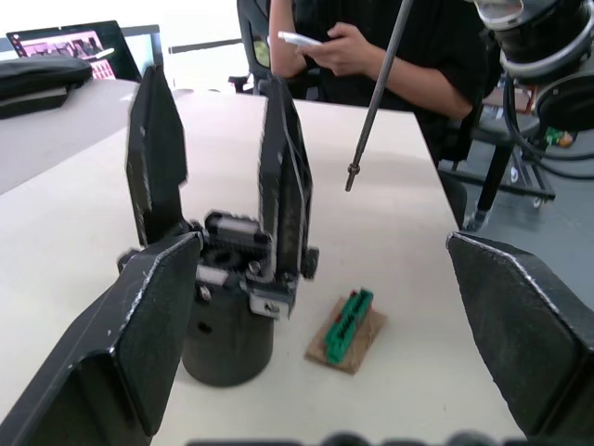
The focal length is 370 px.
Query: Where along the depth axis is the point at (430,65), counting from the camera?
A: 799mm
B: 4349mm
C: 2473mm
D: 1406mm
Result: A
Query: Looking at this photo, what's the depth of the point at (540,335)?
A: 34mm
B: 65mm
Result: B
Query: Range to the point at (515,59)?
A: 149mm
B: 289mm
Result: B
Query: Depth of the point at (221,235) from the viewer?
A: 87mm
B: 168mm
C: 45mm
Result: B
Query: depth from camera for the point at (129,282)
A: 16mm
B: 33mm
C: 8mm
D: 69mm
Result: D
